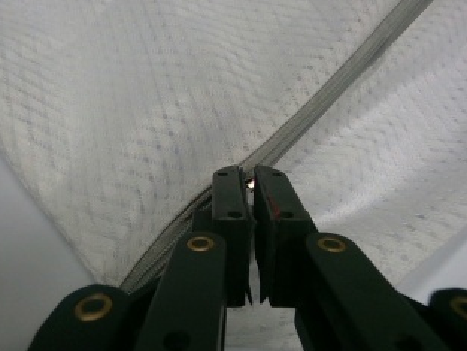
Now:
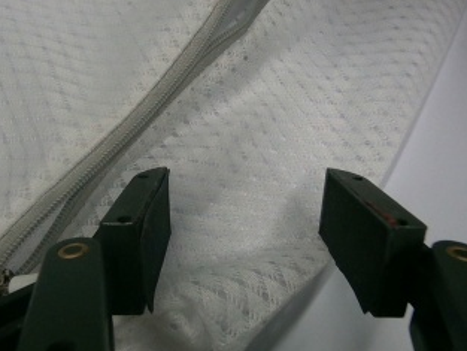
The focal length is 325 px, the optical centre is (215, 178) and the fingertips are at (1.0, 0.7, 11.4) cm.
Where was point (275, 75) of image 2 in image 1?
[398, 98]
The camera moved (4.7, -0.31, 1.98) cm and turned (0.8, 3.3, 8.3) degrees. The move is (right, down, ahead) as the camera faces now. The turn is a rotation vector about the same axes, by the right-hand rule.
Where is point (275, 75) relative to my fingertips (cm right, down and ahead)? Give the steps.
Same point in image 1: (398, 98)
Lens distortion: small
With the camera's turn undone = (398, 98) rotated by (-0.8, -3.3, -8.3) degrees = (361, 82)
Disparity in x = 361 - 275 = 86 px
Pixels from centre = 361 - 215 = 146 px
Depth = (focal length × move right - pixels from centre × move ahead) / disparity = (325 × 4.7 - 146 × 1.98) / 86 = (1527.5 - 289.08) / 86 = 1238.42 / 86 = 14.4 cm
Right of the camera = (x - centre x) × depth / focal length = (275 - 215) × 14.4 / 325 = 2.7 cm
Down from the camera = (y - centre y) × depth / focal length = (75 - 178) × 14.4 / 325 = -4.6 cm
From the fingertips = (right, down, depth) - fingertips = (2.7, -4.6, 14.4) - (1.0, 0.7, 11.4) = (1.7, -5.3, 3.0) cm
Between the fingers? no
